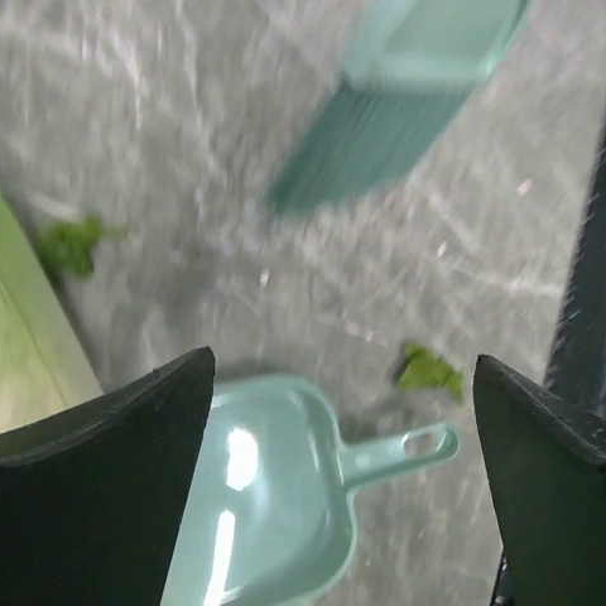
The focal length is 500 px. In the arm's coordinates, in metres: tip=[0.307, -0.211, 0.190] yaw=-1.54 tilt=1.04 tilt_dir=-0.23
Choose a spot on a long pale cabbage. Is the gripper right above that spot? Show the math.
Long pale cabbage: at (27, 371)
Going straight down, the gripper lands at: (243, 359)
Offset right in the image ~ -0.104 m
Offset up in the image ~ -0.006 m
Image right, in the arm's axes = (cos(yaw), sin(yaw)) = (cos(-1.54), sin(-1.54)) = (0.031, -1.000)
Image up, in the arm's axes = (-sin(yaw), cos(yaw)) = (1.000, 0.031)
Move = offset right * image right + offset up * image up = -0.104 * (0.031, -1.000) + (-0.006) * (1.000, 0.031) = (-0.009, 0.104) m
New position = tip + move = (0.307, -0.211) + (-0.009, 0.104) = (0.298, -0.107) m
Distance to move = sqrt((-0.009)**2 + 0.104**2) = 0.104 m
Lined up (within 0.02 m)? 0.104 >= 0.02, so no
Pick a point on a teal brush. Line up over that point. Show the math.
Teal brush: at (419, 56)
Going straight down, the gripper lands at: (243, 359)
Offset right in the image ~ 0.020 m
Offset up in the image ~ 0.098 m
Image right, in the arm's axes = (cos(yaw), sin(yaw)) = (cos(-1.54), sin(-1.54)) = (0.031, -1.000)
Image up, in the arm's axes = (-sin(yaw), cos(yaw)) = (1.000, 0.031)
Move = offset right * image right + offset up * image up = 0.020 * (0.031, -1.000) + 0.098 * (1.000, 0.031) = (0.099, -0.017) m
New position = tip + move = (0.307, -0.211) + (0.099, -0.017) = (0.406, -0.228) m
Distance to move = sqrt(0.099**2 + (-0.017)**2) = 0.100 m
Lined up before moving (within 0.02 m)? 0.100 >= 0.02, so no
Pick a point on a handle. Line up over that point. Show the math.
Handle: at (374, 461)
Going straight down, the gripper lands at: (243, 359)
Offset right in the image ~ 0.081 m
Offset up in the image ~ -0.064 m
Image right, in the arm's axes = (cos(yaw), sin(yaw)) = (cos(-1.54), sin(-1.54)) = (0.031, -1.000)
Image up, in the arm's axes = (-sin(yaw), cos(yaw)) = (1.000, 0.031)
Move = offset right * image right + offset up * image up = 0.081 * (0.031, -1.000) + (-0.064) * (1.000, 0.031) = (-0.061, -0.083) m
New position = tip + move = (0.307, -0.211) + (-0.061, -0.083) = (0.246, -0.294) m
Distance to move = sqrt((-0.061)**2 + (-0.083)**2) = 0.103 m
Lined up before moving (within 0.02 m)? 0.103 >= 0.02, so no
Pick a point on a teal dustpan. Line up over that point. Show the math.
Teal dustpan: at (268, 529)
Going straight down, the gripper lands at: (243, 359)
Offset right in the image ~ 0.020 m
Offset up in the image ~ -0.108 m
Image right, in the arm's axes = (cos(yaw), sin(yaw)) = (cos(-1.54), sin(-1.54)) = (0.031, -1.000)
Image up, in the arm's axes = (-sin(yaw), cos(yaw)) = (1.000, 0.031)
Move = offset right * image right + offset up * image up = 0.020 * (0.031, -1.000) + (-0.108) * (1.000, 0.031) = (-0.107, -0.023) m
New position = tip + move = (0.307, -0.211) + (-0.107, -0.023) = (0.200, -0.234) m
Distance to move = sqrt((-0.107)**2 + (-0.023)**2) = 0.109 m
Lined up before moving (within 0.02 m)? 0.109 >= 0.02, so no
